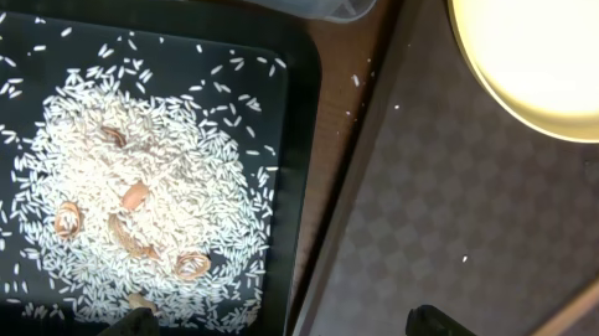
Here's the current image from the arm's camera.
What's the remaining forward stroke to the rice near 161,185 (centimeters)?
I'd say 12.6 centimeters.

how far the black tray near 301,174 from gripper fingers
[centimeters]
The fingertips are 12.7 centimeters from the black tray near 301,174.

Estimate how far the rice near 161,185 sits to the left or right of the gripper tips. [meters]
It's 0.064 meters to the left.

